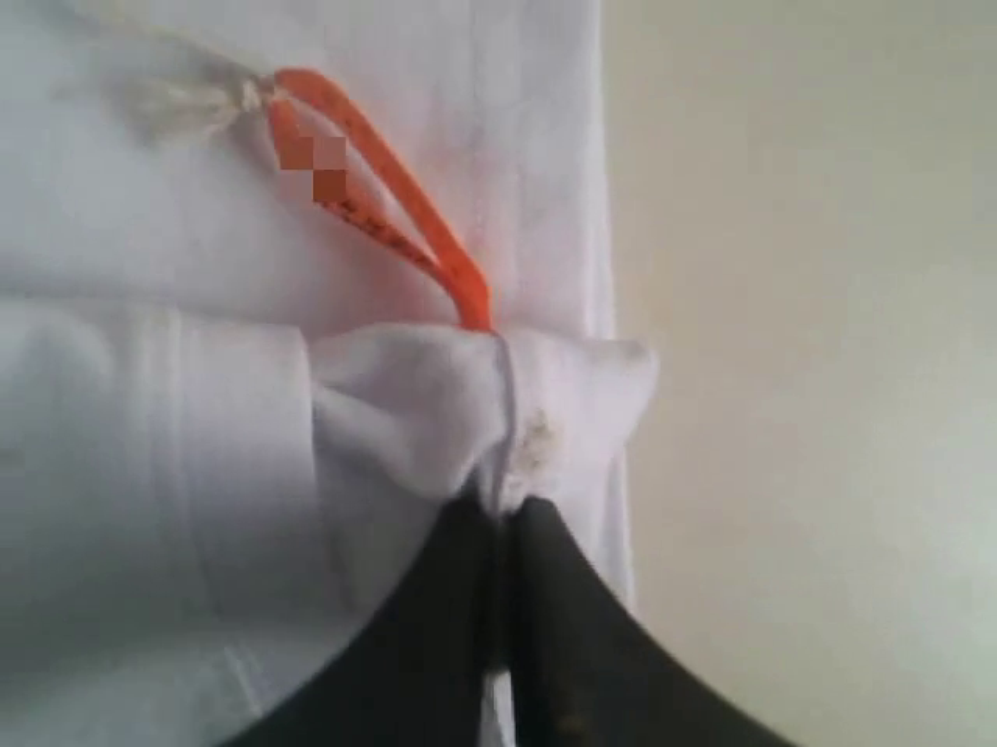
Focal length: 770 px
In the plane normal to the approach direction, the tool must move to align with the orange neck tag at (391, 193) by 0.017 m to the left and 0.050 m up.
Along the tool axis, the orange neck tag at (391, 193) sits beyond the tool tip by 0.028 m.
